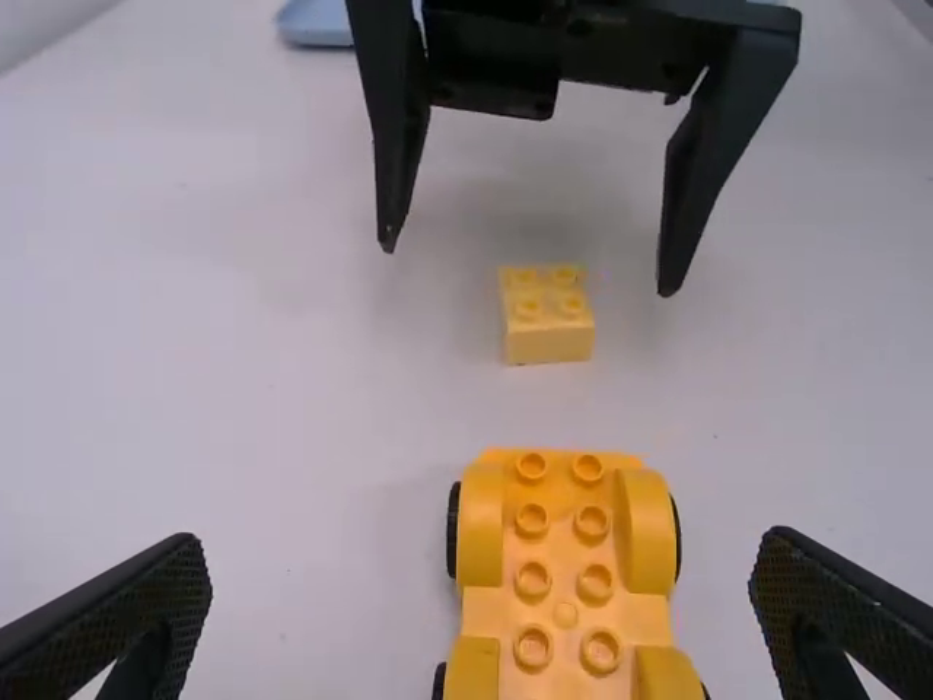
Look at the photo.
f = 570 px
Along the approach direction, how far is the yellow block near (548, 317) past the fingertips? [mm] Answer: 122
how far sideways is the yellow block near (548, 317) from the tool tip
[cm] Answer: right by 2.5
